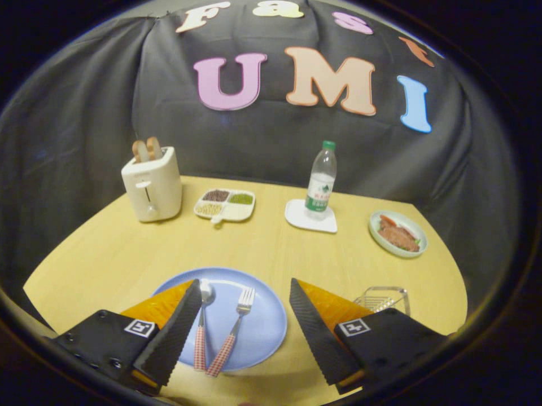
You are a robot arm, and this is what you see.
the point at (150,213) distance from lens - 40.6 centimeters
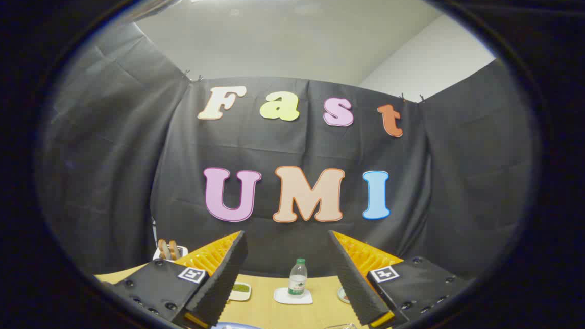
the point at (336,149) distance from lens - 89.8 centimeters
